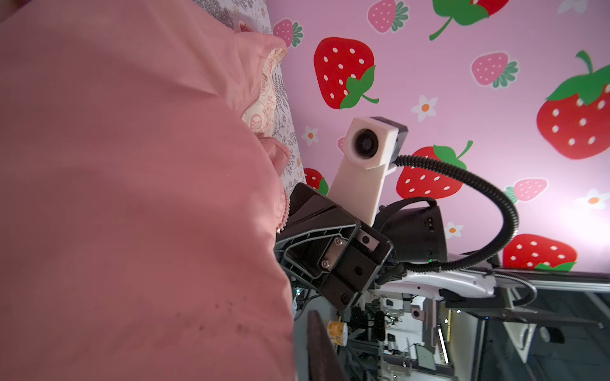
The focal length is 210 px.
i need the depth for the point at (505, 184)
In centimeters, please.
About 58.0 cm.
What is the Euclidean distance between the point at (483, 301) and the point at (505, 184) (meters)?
Estimated: 0.412 m.
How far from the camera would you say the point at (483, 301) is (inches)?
Roughly 13.2 in.
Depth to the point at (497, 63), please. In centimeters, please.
Around 49.1 cm.
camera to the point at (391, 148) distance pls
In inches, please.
Maybe 5.7 in.
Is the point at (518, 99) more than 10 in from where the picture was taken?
Yes
